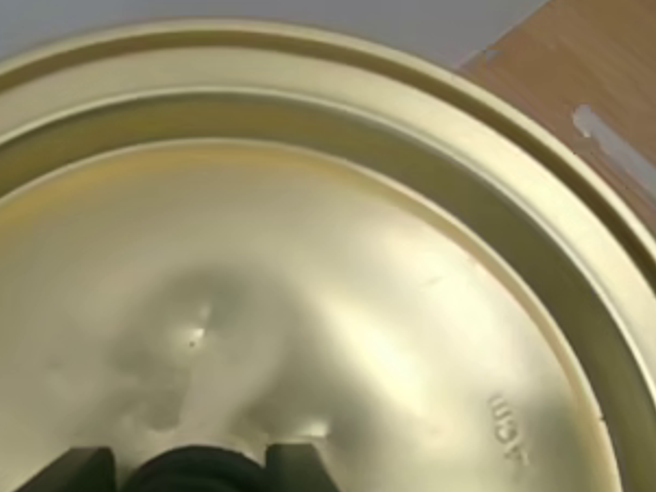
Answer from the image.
**The point at (495, 44) — depth?**
~450 millimeters

**Compare the point at (521, 53) with the point at (81, 11): which one is closer to the camera?**
the point at (81, 11)

**In this picture, how far from the camera is the point at (66, 11)?**
~221 millimeters

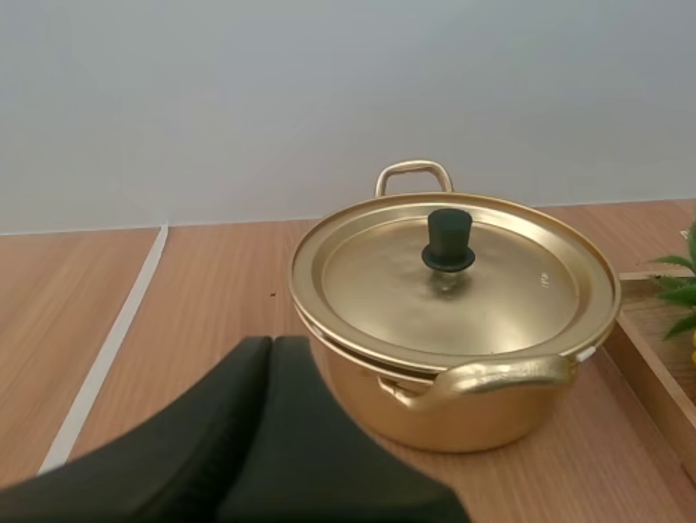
**The point at (281, 239) — depth?**
~476 millimeters

**Compare the point at (257, 231) with the point at (549, 25): which one is closer to the camera?**
the point at (549, 25)

**In this picture, how far from the camera is the point at (321, 252)?**
~316 millimeters

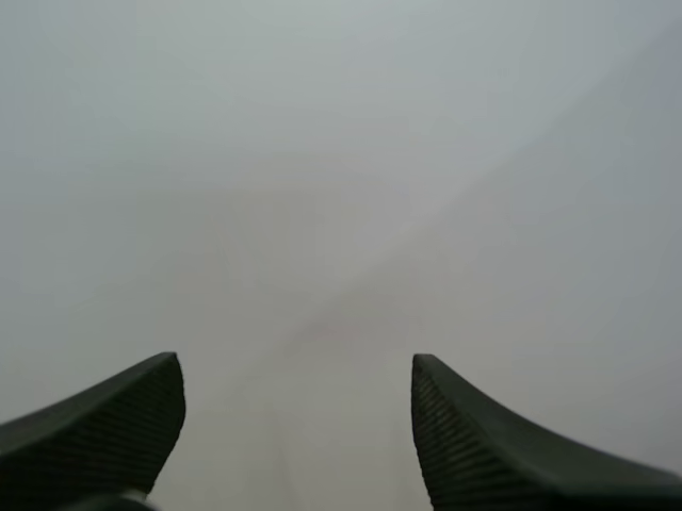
**The point at (619, 432) — depth?**
~271 millimeters

**Compare the point at (7, 150) with the point at (53, 315): which one is closer to the camera?**
the point at (7, 150)

**In this picture, how far from the camera is the point at (6, 259)?**
~202 millimeters

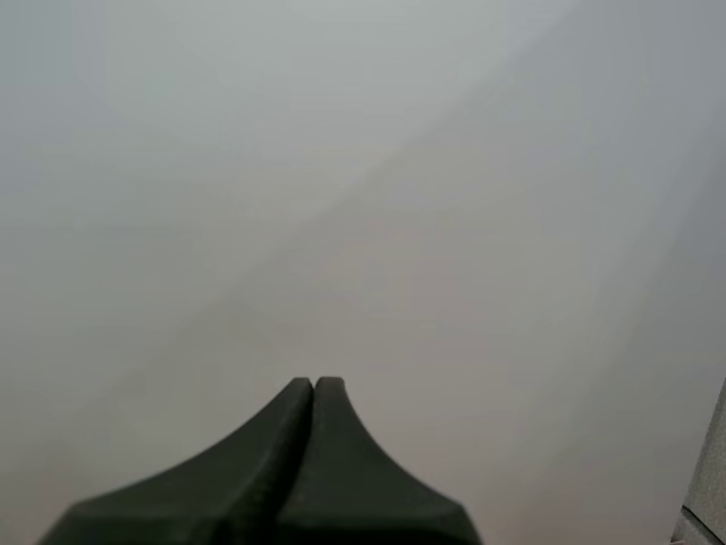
**The point at (360, 98) — depth?**
~244 millimeters

**Compare the point at (605, 388) with the point at (315, 273): which one is closer to the camera?**
the point at (315, 273)

**In this picture, how far from the camera is the point at (137, 408)?**
~299 millimeters

